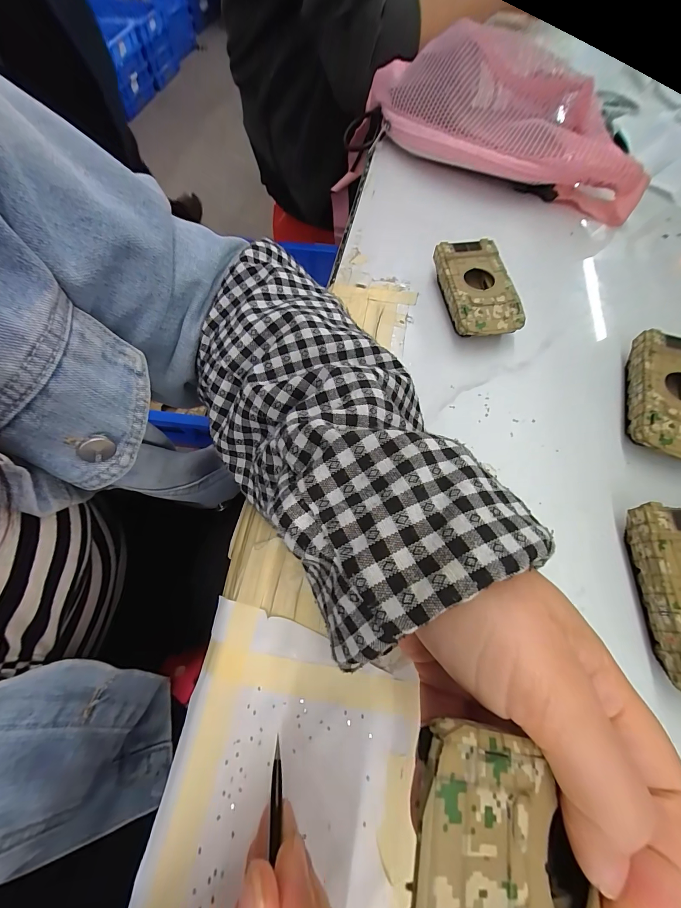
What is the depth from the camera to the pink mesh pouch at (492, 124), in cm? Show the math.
Edge pixels: (373, 79), (648, 179)
Physical size across the line of sight ≈ 29.5 cm
Size in pixels = sqrt((648 - 373)^2 + (179 - 79)^2) = 293 px
Focal length ≈ 330 px
Distance = focal length * physical size / size in pixels = 330 * 29.5 / 293 = 33.2 cm
